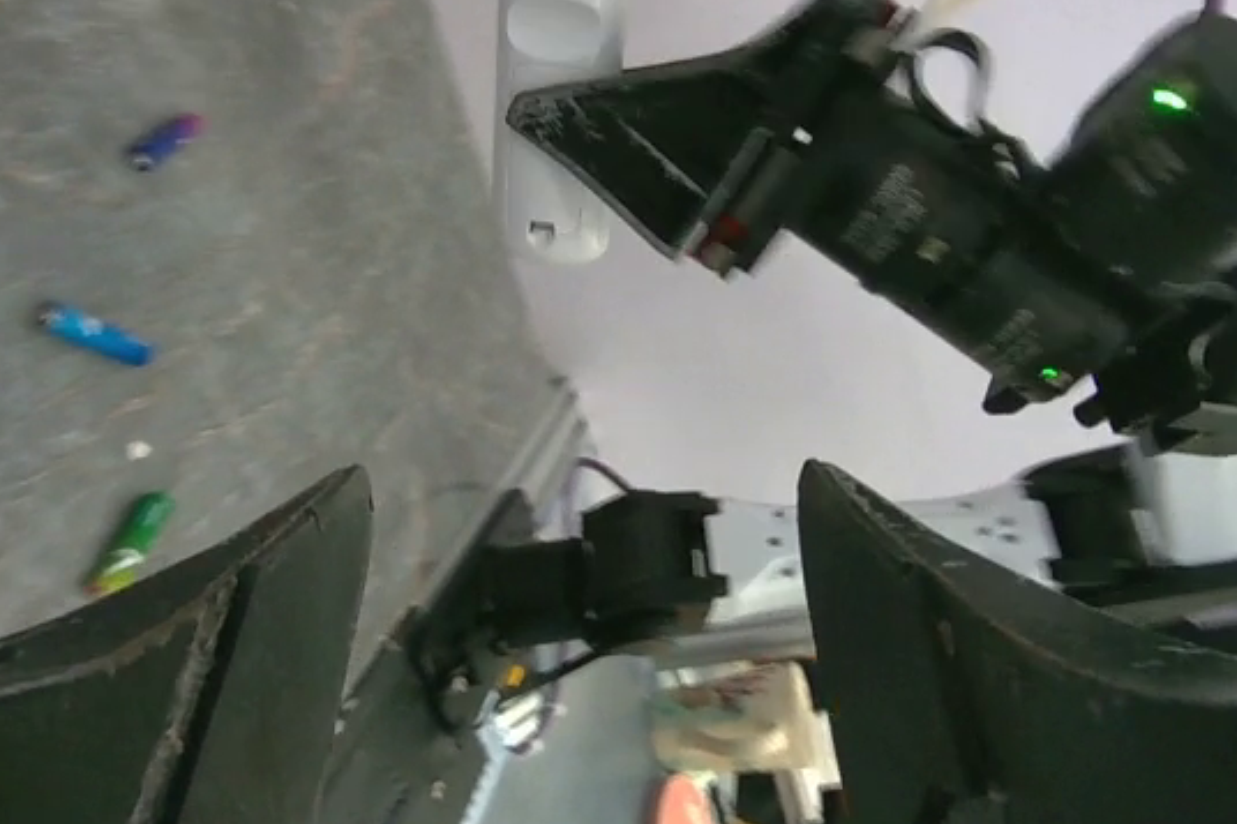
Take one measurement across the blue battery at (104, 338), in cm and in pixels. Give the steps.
Real size: about 4.2 cm
Edges: (39, 312), (152, 357)
Size in pixels = sqrt((152 - 39)^2 + (357 - 312)^2) = 122 px
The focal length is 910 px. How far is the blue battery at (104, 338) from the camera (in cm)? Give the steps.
Distance = focal length * real size / size in pixels = 910 * 4.2 / 122 = 31.3 cm
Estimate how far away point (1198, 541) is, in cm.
44.3
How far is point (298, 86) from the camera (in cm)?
49.5
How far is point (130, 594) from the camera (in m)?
0.091
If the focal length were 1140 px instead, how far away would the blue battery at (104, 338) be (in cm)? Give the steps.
Distance = focal length * real size / size in pixels = 1140 * 4.2 / 122 = 39.2 cm
